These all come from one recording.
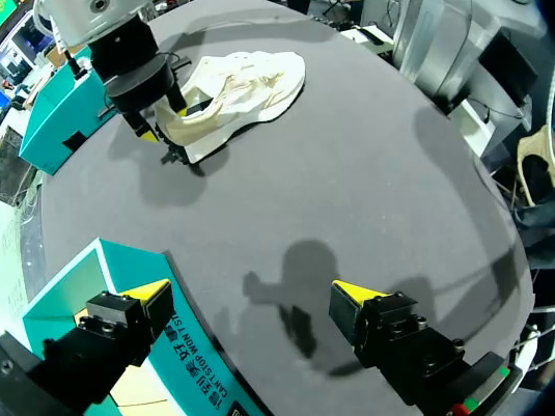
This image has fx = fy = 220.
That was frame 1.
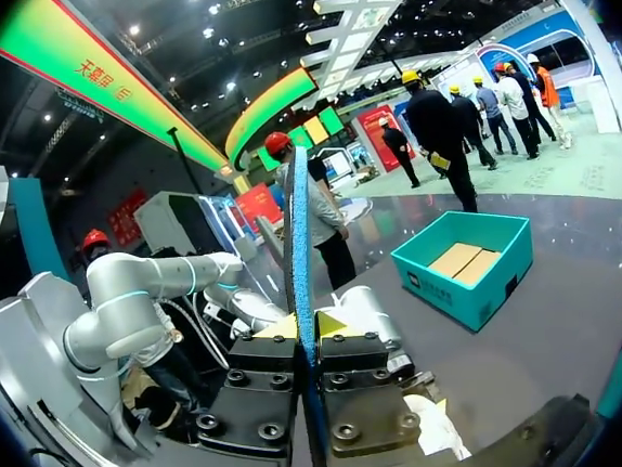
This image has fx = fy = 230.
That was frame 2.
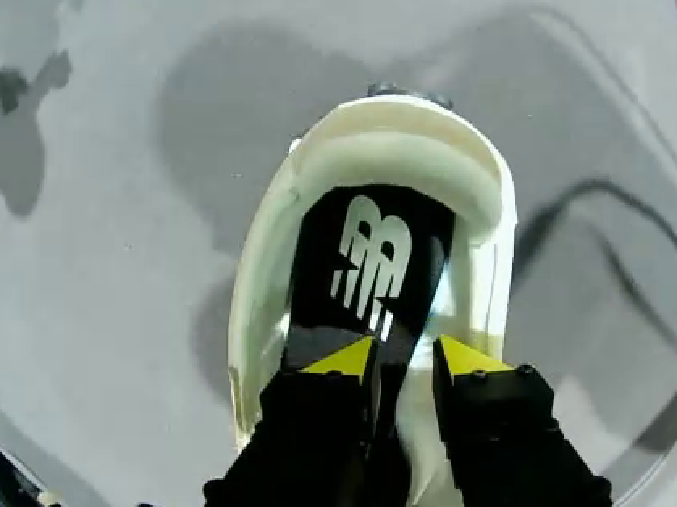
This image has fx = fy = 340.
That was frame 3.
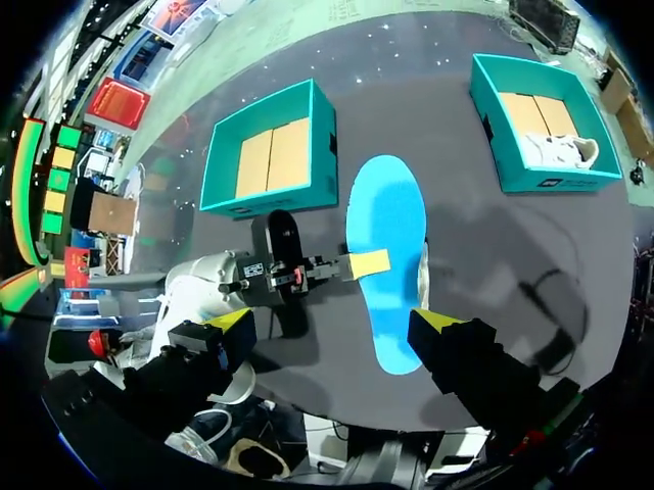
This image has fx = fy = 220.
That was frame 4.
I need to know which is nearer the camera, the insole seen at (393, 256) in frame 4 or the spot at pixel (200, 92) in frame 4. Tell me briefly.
The insole seen at (393, 256) in frame 4, I think.
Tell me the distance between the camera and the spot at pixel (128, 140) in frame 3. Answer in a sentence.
Its depth is about 0.175 meters.
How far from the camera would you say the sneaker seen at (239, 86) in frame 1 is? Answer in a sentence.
I'd say 0.277 meters.
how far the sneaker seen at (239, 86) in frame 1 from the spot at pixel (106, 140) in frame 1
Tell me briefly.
Roughly 0.357 meters in a straight line.
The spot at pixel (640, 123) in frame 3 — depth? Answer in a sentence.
I'd say 0.160 meters.
